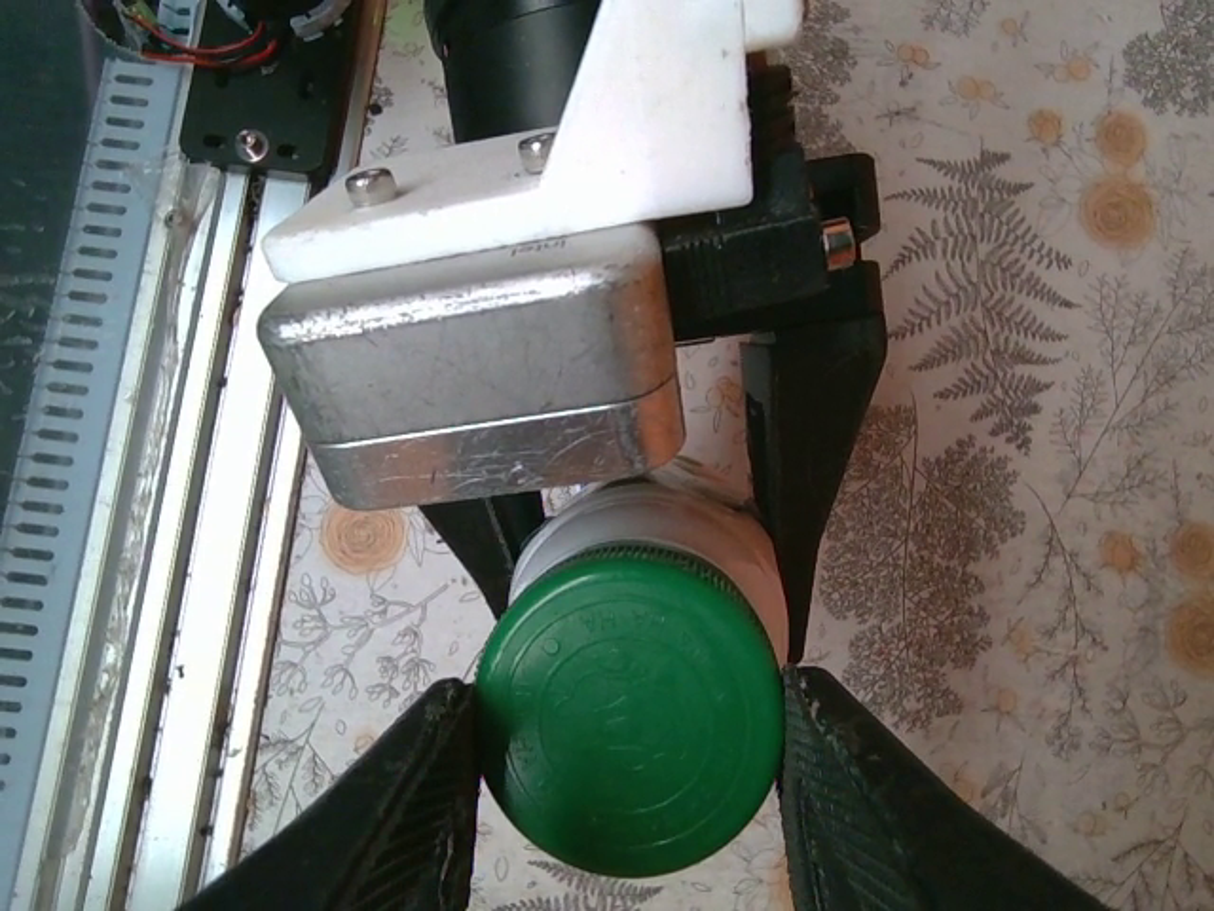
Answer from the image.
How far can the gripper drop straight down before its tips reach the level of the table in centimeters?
approximately 25 cm
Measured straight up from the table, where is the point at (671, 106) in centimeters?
approximately 28 cm
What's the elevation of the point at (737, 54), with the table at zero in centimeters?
approximately 29 cm
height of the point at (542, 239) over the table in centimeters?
approximately 28 cm
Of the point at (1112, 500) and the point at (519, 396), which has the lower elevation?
the point at (1112, 500)
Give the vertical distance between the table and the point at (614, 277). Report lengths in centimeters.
approximately 28 cm
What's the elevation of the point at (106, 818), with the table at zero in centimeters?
approximately 0 cm
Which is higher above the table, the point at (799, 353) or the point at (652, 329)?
the point at (652, 329)
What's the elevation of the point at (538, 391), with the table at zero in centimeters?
approximately 28 cm
